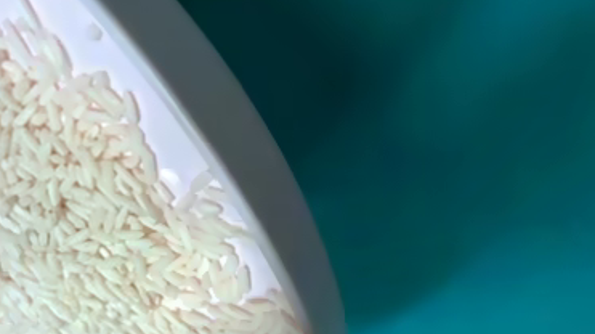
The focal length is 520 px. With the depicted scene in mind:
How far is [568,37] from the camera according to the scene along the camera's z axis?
0.446 feet

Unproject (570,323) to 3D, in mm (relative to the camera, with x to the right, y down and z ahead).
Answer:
(91, 52, 163)

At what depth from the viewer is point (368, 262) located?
7.72 inches

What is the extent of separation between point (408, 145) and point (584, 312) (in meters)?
0.079

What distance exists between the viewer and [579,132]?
0.466ft

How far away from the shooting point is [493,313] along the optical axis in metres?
0.177

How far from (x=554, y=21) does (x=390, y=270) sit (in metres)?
0.102

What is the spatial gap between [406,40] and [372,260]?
8.2cm

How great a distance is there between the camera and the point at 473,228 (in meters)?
0.169

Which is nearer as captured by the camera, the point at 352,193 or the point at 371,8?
the point at 371,8

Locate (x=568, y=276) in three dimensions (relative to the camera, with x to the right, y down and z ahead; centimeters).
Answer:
(8.7, 3.5, 15.8)

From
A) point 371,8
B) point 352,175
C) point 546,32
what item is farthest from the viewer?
point 352,175

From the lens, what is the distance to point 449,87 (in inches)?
6.18

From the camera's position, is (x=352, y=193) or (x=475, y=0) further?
(x=352, y=193)

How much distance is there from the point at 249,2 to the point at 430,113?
0.238ft

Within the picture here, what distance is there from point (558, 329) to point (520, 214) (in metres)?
0.044

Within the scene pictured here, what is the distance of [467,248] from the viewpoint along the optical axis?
0.173 meters

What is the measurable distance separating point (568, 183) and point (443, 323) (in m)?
0.073

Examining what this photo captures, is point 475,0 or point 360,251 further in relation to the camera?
point 360,251

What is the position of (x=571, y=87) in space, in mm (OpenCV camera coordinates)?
(76, -22, 139)

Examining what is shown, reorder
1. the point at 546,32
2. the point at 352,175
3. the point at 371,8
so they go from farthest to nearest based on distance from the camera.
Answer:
the point at 352,175 > the point at 371,8 > the point at 546,32

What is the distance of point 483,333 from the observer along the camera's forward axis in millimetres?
182

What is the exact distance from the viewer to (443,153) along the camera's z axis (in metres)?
0.165
